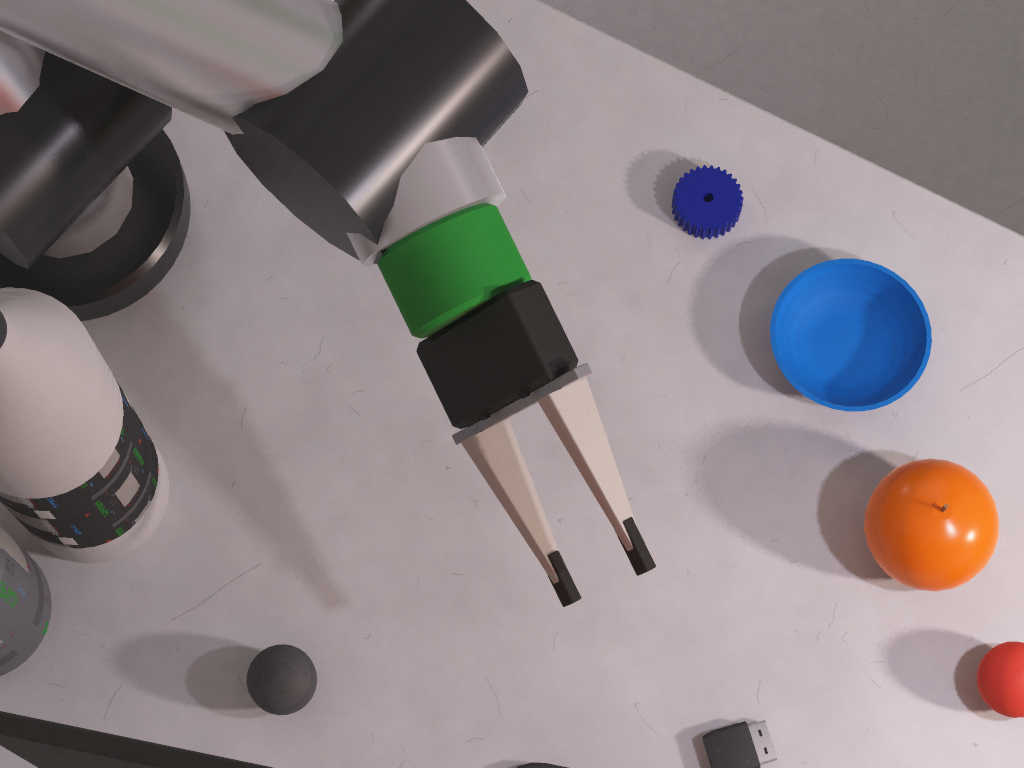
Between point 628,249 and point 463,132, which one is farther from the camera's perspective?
point 628,249

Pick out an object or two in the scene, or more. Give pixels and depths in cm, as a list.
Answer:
- gear [707, 202]: 131.2 cm
- ball [281, 679]: 120.4 cm

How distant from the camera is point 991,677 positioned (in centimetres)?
120.7

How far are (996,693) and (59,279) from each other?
592 millimetres

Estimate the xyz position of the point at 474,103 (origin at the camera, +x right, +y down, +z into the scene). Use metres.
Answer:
(-0.019, -0.142, 1.096)

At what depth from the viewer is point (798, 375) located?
1.28m

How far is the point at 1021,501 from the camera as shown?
1.27 m

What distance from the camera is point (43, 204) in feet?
3.81

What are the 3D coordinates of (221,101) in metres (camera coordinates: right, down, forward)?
(-0.145, -0.141, 1.081)

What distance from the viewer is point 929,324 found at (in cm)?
127.8

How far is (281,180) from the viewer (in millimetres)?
1123

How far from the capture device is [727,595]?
1.26 m

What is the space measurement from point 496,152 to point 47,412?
1.331ft

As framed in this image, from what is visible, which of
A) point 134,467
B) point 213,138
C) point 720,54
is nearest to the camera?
point 134,467

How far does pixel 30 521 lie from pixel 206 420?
0.15 meters

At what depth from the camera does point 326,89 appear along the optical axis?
1.07 metres

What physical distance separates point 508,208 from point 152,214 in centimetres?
21.6

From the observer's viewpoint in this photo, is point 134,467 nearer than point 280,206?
Yes
